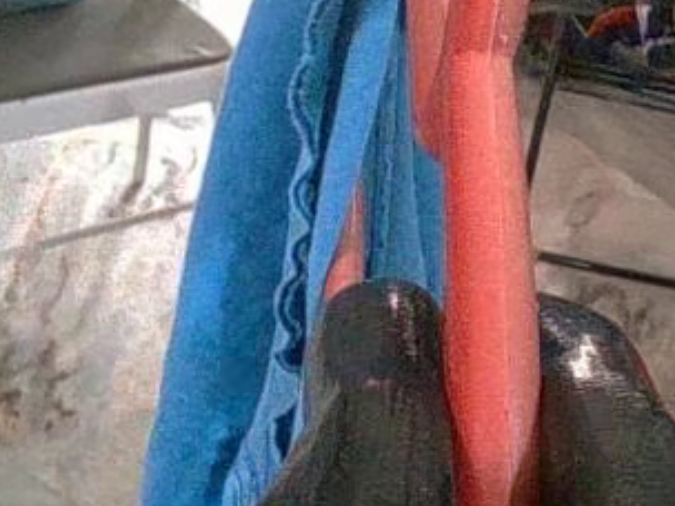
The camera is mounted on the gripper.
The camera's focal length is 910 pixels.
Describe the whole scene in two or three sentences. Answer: Blue fabric with a ruffled edge hangs down the middle of the view, beside a long, smooth red-orange piece. Two shiny black fingertips come in from the bottom, one on either side of the red-orange piece. Behind them is a floor of pale, stone-look tiles, brightly lit on the left and darker on the right.
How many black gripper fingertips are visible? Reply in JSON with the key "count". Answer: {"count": 2}
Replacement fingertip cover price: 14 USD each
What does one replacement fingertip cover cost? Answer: One replacement fingertip cover costs 14 USD.
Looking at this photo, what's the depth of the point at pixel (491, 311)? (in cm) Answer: 7.4
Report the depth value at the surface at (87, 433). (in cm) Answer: 107.0
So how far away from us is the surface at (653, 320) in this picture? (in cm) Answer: 133.6
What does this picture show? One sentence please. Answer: A close-up of blue fabric with a wavy edge next to a smooth red-orange piece, with two dark rounded gripper tips in front and a tiled floor behind.
